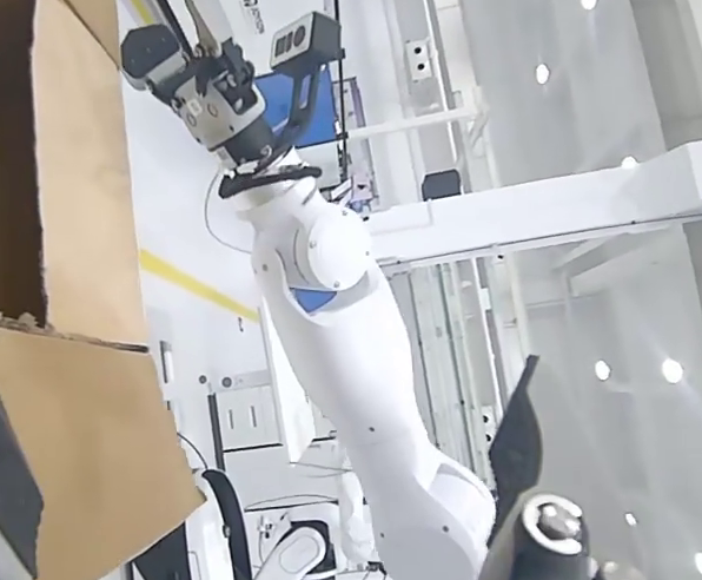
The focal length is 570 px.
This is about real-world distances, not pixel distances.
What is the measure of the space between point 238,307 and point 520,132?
3.881 metres

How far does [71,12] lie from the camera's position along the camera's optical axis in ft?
1.203

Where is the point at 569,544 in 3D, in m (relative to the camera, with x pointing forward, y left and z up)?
(0.081, -0.030, -0.035)

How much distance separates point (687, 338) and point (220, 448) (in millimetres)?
4839

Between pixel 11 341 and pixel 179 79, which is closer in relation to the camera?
pixel 11 341

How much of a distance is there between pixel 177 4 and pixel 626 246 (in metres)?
5.109

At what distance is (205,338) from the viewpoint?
11.191 ft

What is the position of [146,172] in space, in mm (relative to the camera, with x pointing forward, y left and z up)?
(2935, 1083, 637)

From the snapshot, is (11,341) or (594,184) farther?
(594,184)

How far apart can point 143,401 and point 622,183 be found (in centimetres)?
582.8

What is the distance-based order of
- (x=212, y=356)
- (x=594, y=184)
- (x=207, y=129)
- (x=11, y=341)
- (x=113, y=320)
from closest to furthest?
(x=11, y=341), (x=113, y=320), (x=207, y=129), (x=212, y=356), (x=594, y=184)

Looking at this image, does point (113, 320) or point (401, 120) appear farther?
point (401, 120)

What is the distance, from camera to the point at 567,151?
6.516 meters

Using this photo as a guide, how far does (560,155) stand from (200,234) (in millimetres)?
4334

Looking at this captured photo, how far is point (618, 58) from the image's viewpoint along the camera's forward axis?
18.446 feet

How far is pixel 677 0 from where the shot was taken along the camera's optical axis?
16.602ft

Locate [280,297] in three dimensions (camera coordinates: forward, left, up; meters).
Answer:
(0.507, 0.062, -0.007)

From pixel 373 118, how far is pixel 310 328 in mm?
6201

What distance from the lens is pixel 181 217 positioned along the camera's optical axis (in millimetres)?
3421

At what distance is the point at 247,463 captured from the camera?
9.915 ft

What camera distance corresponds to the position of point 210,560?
185.3cm

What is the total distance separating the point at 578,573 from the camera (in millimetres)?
78

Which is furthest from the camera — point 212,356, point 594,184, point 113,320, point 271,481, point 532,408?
point 594,184
